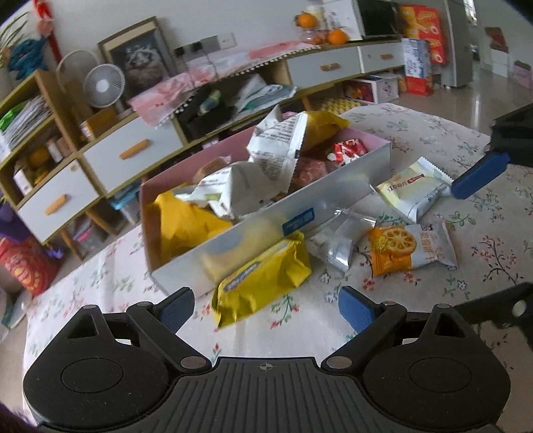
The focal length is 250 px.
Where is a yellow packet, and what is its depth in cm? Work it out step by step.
Pixel: (282, 268)
Edges: (212, 309), (307, 252)
Span in the image = √((307 - 212)² + (309 - 252)²) = 111 px
True span ≈ 7.4 cm
Distance = focal length · true span / span in the image = 250 · 7.4 / 111 = 16.7 cm
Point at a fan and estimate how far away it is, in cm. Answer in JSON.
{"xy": [104, 83], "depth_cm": 69.7}
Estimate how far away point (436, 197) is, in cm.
19.2
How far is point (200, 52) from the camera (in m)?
0.932
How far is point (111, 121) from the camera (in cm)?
74.2
